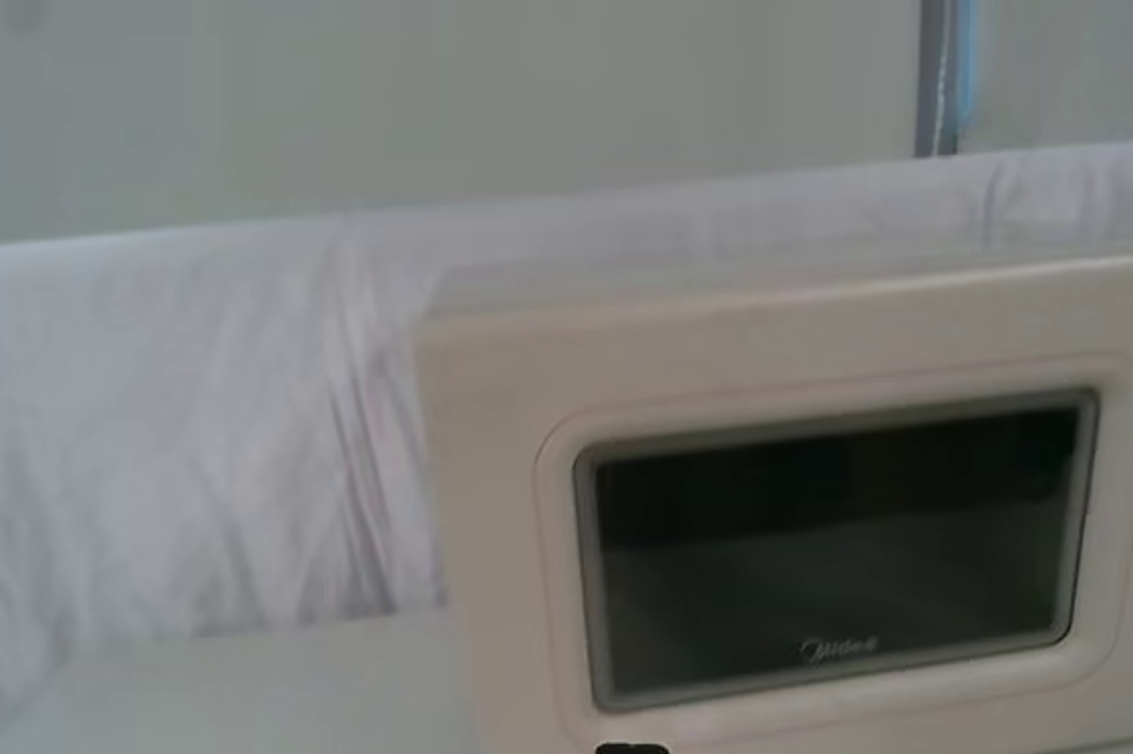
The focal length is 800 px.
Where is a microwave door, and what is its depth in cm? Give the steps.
Position in the image: (840, 545)
Endpoints: (584, 580), (1080, 524)
Apparent size = √((1080 - 584)² + (580 - 524)²) = 499 px
Actual size ≈ 22.7 cm
Depth = focal length × actual size / apparent size = 800 × 22.7 / 499 = 36.4 cm
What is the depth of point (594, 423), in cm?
30.5
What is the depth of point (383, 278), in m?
0.620
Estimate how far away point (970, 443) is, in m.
0.337
